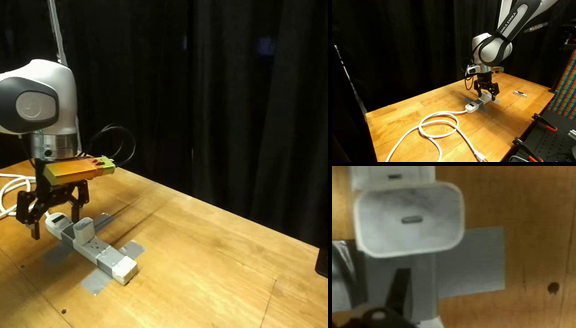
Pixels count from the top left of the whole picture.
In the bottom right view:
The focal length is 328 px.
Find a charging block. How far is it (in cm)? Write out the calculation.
Pixel: (410, 231)
Endpoints: (354, 227), (464, 214)
Size in the image = sqrt((464 - 354)**2 + (227 - 214)**2) = 111 px
Physical size ~ 4.6 cm
Distance = focal length * physical size / size in the image = 328 * 4.6 / 111 = 13.6 cm
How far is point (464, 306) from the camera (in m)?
0.232
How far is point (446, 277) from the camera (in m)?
0.221
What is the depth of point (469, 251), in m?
0.220
